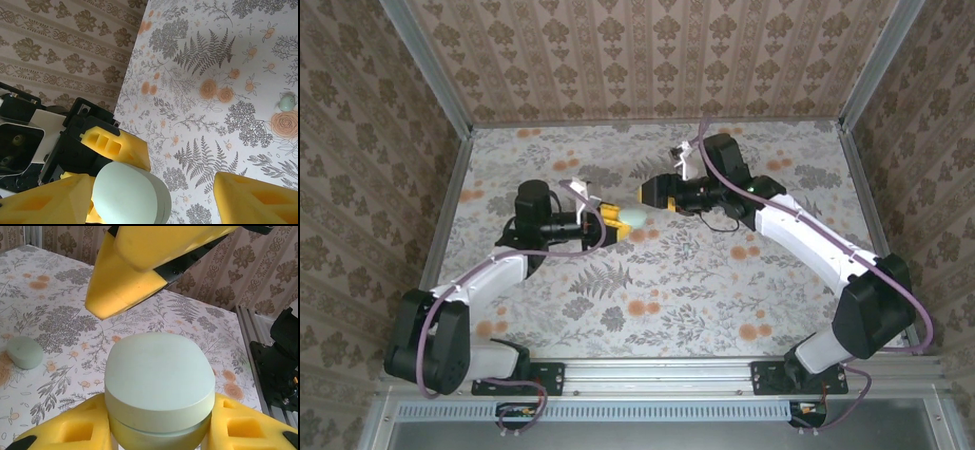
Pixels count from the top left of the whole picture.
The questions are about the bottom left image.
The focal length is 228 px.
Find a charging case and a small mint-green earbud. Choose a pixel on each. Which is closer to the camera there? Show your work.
Charging case: pixel (158, 388), depth ≈ 6.8 cm
Small mint-green earbud: pixel (24, 352), depth ≈ 33.9 cm
Depths: 6.8 < 33.9
Closer to the camera: charging case
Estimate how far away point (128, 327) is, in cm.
50.4
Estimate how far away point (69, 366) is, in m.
0.374
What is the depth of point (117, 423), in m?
0.070
